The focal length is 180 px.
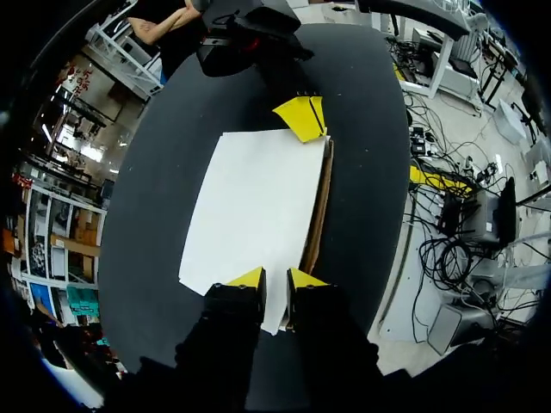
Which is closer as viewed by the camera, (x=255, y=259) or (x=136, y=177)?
(x=255, y=259)

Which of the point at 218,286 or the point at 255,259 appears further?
the point at 255,259

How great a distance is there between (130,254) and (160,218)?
14.2cm

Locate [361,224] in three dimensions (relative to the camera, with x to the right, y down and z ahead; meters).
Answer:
(0.090, 0.024, 0.180)

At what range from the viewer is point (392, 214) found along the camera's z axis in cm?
17.1

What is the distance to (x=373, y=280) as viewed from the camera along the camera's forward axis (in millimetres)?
161

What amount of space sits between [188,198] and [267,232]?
170mm

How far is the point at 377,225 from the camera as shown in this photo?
174 millimetres

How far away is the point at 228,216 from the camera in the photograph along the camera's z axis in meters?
0.178

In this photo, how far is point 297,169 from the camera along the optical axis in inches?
6.37

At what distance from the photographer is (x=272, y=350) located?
0.167 metres

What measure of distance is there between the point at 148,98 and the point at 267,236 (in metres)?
3.597

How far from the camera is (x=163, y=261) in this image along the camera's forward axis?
0.250m

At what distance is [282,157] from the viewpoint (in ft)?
0.566

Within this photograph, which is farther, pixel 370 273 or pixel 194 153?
pixel 194 153

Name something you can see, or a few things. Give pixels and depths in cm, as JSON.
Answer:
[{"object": "box", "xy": [250, 202], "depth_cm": 17.2}]

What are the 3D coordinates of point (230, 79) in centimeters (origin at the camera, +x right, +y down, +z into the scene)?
(-10.0, -26.3, 31.6)

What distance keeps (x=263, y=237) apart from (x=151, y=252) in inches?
9.93
